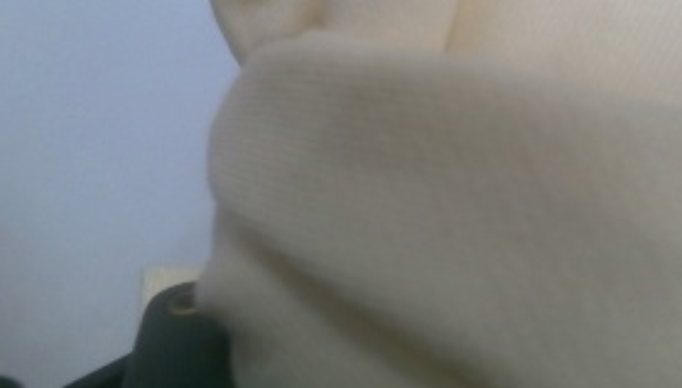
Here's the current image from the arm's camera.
Prompt: Find the depth of the point at <572, 352>.
Response: 2.0 inches

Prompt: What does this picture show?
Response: A blurry close-up of cream ribbed fabric in front of a pale bluish surface, with a dark object at the lower left.

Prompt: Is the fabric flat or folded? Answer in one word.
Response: Folded

Prompt: What's the depth of the cream cloth at <538, 205> in this frame?
Response: 2.0 inches

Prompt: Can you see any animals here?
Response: No, there are no animals in view.

